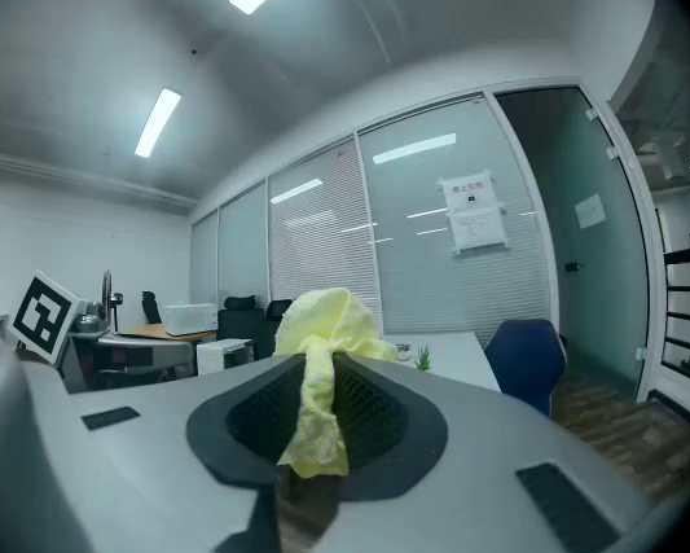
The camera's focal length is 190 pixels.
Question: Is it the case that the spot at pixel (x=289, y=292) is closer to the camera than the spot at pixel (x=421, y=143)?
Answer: Nope.

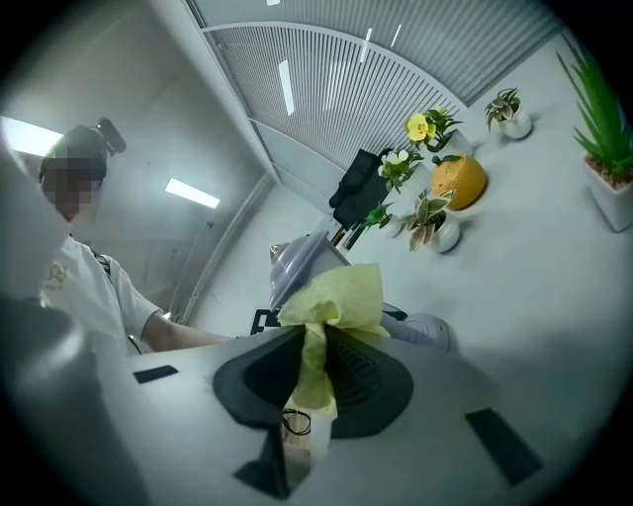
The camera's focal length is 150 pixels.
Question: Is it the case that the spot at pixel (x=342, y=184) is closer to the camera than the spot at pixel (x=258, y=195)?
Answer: Yep.

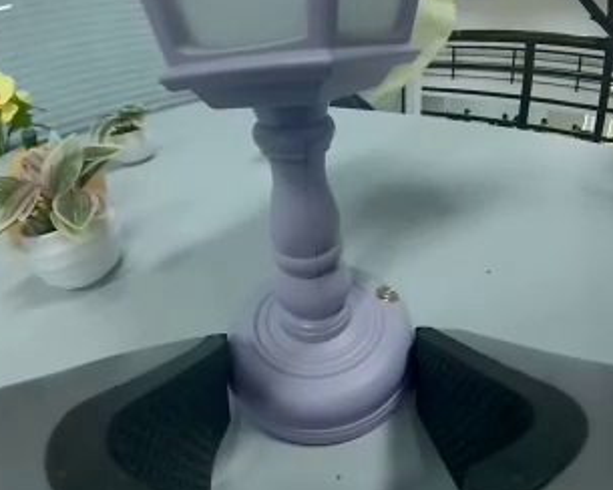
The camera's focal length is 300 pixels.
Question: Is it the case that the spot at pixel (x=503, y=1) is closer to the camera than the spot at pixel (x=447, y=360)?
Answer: Nope.

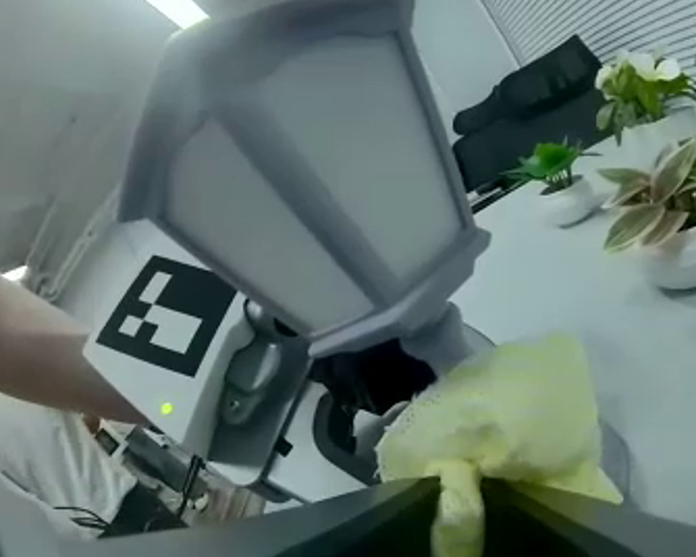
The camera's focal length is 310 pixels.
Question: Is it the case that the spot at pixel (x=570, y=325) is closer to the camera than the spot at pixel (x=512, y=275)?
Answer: Yep.

